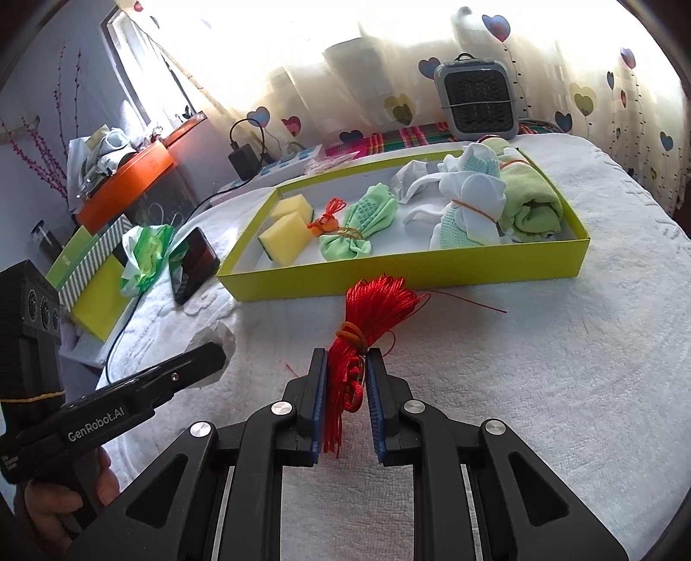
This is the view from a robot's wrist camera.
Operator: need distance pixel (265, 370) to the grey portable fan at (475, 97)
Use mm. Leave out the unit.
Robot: 418
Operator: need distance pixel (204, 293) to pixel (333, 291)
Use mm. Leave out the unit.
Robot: 167
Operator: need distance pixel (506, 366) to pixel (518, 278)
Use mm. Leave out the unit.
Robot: 58
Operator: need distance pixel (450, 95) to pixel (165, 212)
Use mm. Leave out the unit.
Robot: 633
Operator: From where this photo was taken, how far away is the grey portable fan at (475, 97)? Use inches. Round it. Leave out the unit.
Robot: 11
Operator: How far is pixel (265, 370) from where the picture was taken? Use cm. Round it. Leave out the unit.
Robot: 17
